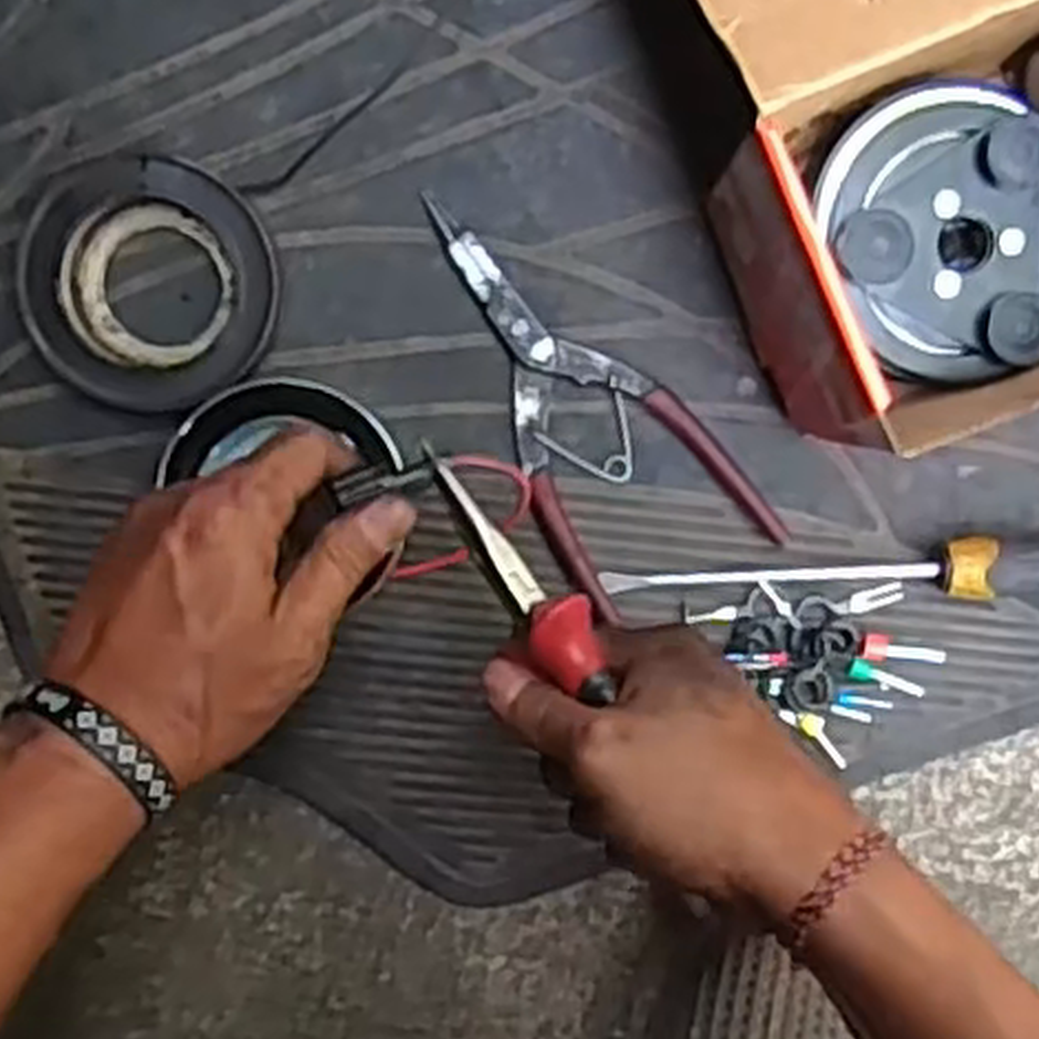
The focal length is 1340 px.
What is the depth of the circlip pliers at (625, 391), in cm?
53.5
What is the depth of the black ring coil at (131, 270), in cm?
51.5
